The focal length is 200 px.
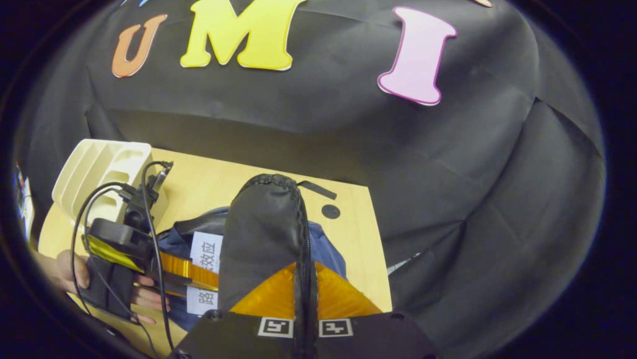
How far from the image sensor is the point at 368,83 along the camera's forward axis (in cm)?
44.6

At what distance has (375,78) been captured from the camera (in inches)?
17.04

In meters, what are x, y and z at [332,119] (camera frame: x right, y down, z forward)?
(0.039, -0.183, 0.531)

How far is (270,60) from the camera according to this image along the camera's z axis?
0.43 metres

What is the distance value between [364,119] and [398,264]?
848 mm

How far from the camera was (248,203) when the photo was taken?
0.17m

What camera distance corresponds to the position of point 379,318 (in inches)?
2.59

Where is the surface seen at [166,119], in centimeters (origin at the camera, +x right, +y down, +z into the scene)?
(-52.8, -25.7, 54.5)

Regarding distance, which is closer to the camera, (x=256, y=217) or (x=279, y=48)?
(x=256, y=217)

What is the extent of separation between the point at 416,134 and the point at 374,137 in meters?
0.12

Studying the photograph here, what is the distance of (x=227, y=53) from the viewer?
42.0 cm

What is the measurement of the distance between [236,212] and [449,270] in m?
0.88

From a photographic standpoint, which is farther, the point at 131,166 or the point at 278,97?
the point at 278,97

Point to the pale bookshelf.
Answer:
(97, 169)

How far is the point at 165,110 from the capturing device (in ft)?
1.71

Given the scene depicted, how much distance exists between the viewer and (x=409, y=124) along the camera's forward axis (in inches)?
20.09

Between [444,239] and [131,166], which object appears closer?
[131,166]

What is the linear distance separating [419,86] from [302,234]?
0.49 meters
